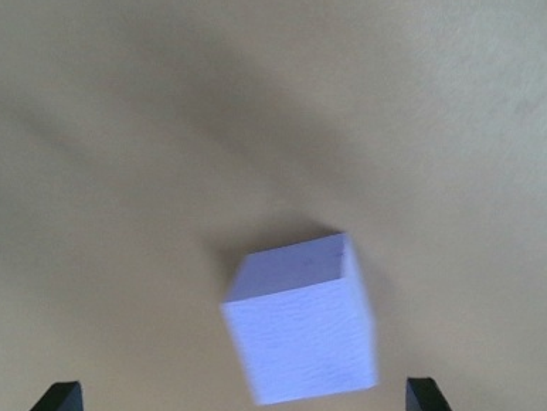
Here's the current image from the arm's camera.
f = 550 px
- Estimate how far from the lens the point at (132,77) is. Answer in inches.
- 11.6 inches
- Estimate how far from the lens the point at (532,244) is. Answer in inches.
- 11.4 inches
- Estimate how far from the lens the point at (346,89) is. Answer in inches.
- 11.0 inches
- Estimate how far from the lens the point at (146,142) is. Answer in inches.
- 12.1 inches
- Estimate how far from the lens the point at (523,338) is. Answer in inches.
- 12.1 inches
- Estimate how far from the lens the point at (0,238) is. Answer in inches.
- 13.5 inches
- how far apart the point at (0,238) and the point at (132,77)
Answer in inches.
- 5.4 inches
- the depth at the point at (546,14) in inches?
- 10.0 inches
